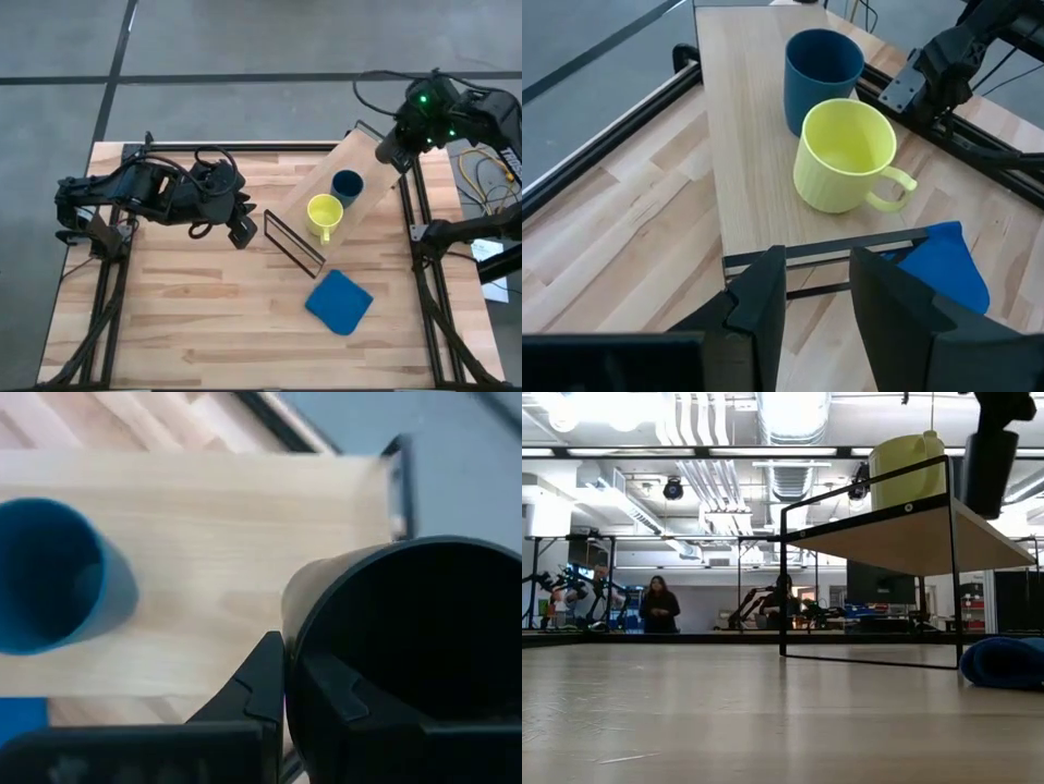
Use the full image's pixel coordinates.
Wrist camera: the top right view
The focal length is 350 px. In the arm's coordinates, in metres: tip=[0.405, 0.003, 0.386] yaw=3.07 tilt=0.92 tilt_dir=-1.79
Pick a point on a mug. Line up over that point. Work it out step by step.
Mug: at (847, 155)
Spot straight below the gripper: (738, 376)
Error right in the image ≈ 0.089 m
Error up in the image ≈ 0.198 m
Image right, in the arm's axes = (cos(yaw), sin(yaw)) = (cos(3.07), sin(3.07)) = (-0.997, 0.072)
Image up, in the arm's axes = (-sin(yaw), cos(yaw)) = (-0.072, -0.997)
Move = error right * image right + error up * image up = 0.089 * (-0.997, 0.072) + 0.198 * (-0.072, -0.997) = (-0.103, -0.191) m
Target = tip + move = (0.405, 0.003) + (-0.103, -0.191) = (0.302, -0.188) m
Length of the move = sqrt((-0.103)^2 + (-0.191)^2) = 0.217 m
Lined up before the move (within 0.02 m)? 0.217 >= 0.02, so no
